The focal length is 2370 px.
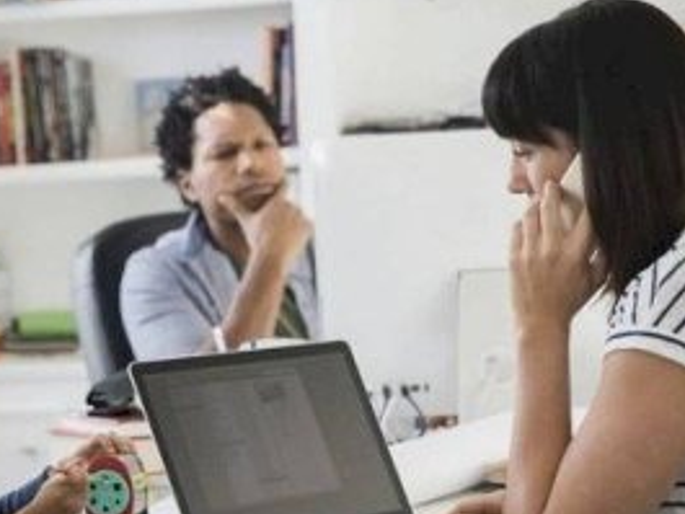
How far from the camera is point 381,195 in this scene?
462 centimetres

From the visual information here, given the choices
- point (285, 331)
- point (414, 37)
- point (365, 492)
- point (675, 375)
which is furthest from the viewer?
point (414, 37)

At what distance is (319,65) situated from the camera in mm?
5024

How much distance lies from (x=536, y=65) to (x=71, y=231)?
3292 millimetres

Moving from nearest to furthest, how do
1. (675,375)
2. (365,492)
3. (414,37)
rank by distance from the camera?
(675,375) → (365,492) → (414,37)

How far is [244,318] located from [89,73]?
52.1 inches

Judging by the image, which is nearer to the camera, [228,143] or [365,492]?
[365,492]

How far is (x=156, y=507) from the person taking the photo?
2.91 m

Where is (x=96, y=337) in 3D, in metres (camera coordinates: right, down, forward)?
(-0.45, 0.15, 4.30)

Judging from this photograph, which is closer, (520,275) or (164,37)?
(520,275)

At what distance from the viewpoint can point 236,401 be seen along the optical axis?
263cm

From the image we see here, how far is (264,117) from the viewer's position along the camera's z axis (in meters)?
4.43

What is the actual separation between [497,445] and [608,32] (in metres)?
0.84

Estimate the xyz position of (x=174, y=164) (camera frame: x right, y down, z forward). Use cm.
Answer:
(-31, -17, 443)

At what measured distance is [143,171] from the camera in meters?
5.12

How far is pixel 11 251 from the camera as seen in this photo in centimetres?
544

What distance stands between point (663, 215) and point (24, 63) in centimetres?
321

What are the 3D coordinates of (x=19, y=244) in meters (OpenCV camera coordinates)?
(-0.74, -0.03, 5.43)

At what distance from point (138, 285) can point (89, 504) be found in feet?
5.72

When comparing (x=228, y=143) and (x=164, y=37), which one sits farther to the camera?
(x=164, y=37)

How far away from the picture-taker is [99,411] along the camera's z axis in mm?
3622

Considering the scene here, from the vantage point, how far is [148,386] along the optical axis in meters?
2.54

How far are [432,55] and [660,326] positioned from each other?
321cm
